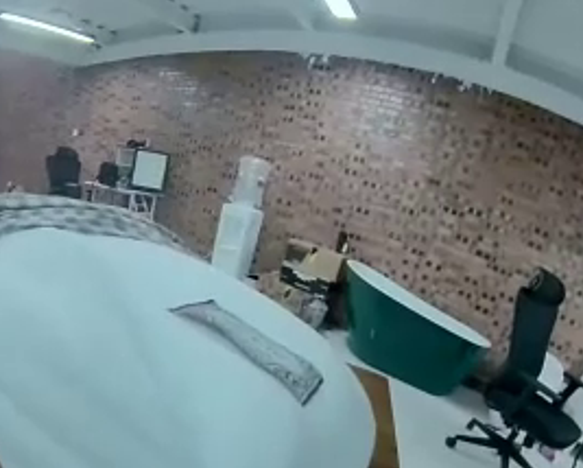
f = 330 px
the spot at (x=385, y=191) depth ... 3.1m
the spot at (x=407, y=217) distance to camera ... 3.0m
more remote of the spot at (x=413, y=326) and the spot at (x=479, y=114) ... the spot at (x=479, y=114)
